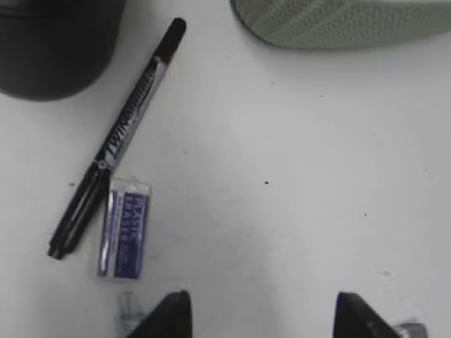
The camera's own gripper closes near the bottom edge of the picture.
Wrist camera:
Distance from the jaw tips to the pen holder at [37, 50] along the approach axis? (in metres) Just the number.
0.073
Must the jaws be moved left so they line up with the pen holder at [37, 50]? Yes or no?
Yes.
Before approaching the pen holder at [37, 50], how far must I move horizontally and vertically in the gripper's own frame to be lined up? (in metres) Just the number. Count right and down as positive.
-0.081, -0.068
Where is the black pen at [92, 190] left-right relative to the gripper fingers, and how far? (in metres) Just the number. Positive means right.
-0.083
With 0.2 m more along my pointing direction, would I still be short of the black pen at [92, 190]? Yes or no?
No.
